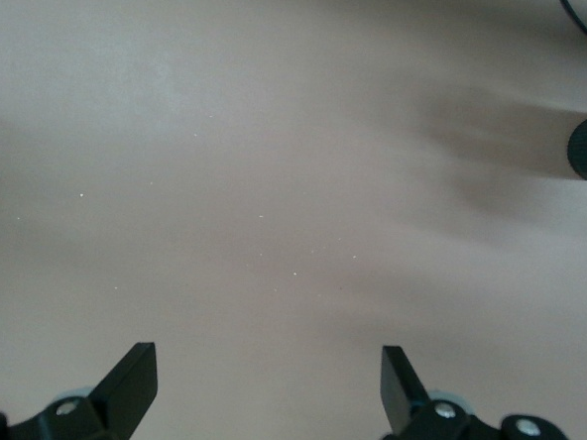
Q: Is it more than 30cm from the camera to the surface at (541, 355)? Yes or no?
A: Yes
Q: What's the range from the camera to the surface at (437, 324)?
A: 58.6cm
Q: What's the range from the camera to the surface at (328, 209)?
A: 56.3cm
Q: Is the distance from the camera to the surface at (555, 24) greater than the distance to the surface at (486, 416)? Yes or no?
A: No
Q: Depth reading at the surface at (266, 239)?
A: 57.0cm
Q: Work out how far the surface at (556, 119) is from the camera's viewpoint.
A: 54.0cm
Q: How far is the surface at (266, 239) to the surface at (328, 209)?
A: 10.2cm
